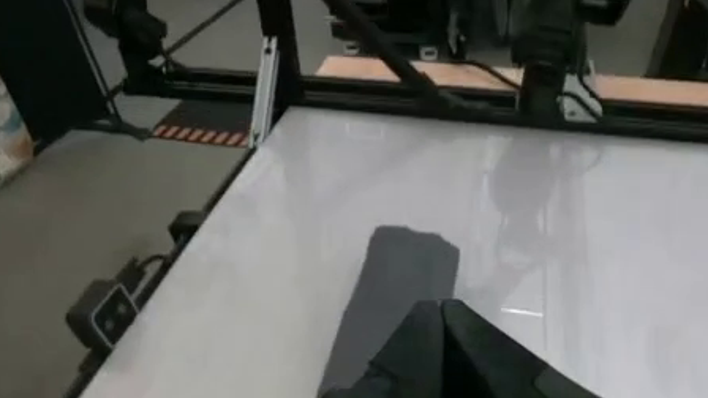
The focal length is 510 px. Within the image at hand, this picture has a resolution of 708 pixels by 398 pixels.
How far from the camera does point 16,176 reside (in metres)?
2.096

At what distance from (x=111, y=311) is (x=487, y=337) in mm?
438

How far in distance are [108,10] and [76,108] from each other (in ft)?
5.686

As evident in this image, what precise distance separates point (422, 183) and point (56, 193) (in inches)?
70.82

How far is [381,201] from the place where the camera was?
0.606m

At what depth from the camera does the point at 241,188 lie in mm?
634

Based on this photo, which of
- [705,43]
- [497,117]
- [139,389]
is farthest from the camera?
[705,43]

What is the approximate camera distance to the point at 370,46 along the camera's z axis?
0.701m

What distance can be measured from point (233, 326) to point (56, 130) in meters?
2.116

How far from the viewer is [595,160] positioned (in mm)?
650

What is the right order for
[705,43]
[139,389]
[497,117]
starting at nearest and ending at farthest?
[139,389] < [497,117] < [705,43]

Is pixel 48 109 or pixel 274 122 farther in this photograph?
pixel 48 109

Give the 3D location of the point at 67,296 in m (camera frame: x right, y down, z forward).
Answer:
(-0.853, 0.292, 1.557)

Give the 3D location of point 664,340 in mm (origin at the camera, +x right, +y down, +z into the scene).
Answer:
(279, 127, 431)

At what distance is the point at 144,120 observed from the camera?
2.384m

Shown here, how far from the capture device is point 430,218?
577 millimetres

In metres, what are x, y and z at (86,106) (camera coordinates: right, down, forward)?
(-1.150, -0.395, 2.302)

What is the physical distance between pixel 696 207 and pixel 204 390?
0.558 metres

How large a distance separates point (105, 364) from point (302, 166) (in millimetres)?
328

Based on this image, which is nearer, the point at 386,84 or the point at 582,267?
the point at 582,267

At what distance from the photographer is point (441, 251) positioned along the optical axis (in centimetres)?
47.2

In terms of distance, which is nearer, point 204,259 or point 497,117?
point 204,259

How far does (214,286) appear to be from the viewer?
50.6cm
